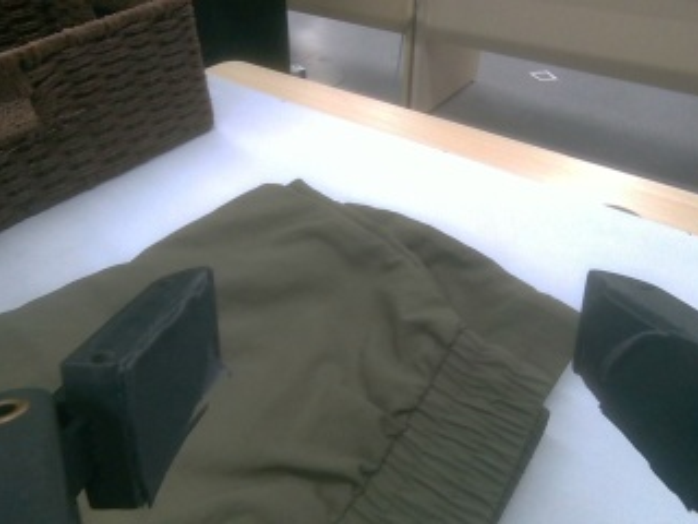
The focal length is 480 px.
Looking through the camera, the surface at (62, 197) is about 38 centimeters away.
Of the waistband @ (437, 448) and the cloth @ (306, 317), the more remote from the camera is the cloth.
Between the surface at (611, 481) and the surface at (317, 97), the lens is nearest to the surface at (611, 481).
